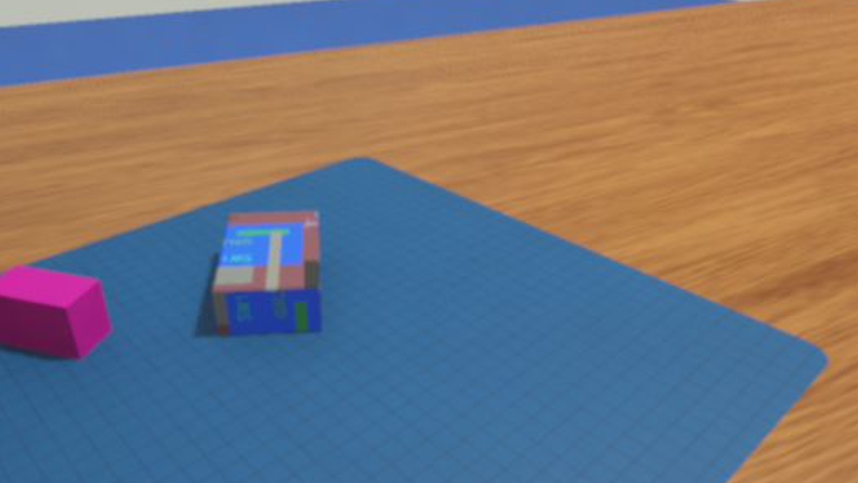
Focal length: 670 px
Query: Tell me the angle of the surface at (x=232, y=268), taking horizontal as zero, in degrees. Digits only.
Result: 0
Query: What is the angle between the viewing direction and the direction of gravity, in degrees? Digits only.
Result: 61
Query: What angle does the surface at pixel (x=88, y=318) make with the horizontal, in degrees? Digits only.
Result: 90
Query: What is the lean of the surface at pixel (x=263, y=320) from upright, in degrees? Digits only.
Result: 0
